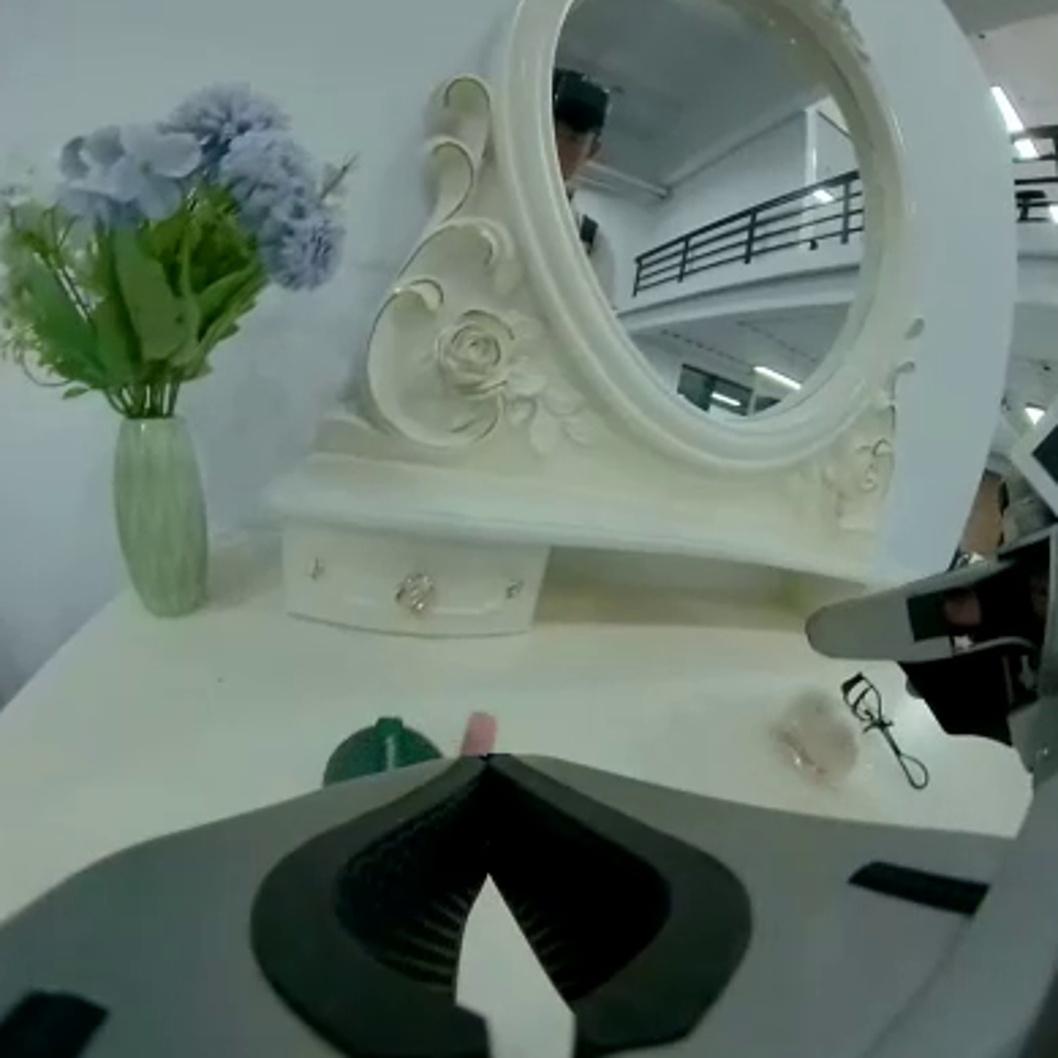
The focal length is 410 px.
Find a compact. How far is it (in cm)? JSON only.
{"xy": [379, 749], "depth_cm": 16.6}
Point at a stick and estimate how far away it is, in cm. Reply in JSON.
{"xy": [480, 730], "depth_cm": 20.2}
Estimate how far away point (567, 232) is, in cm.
26.6
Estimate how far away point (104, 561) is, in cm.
36.2
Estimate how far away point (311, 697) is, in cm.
20.3
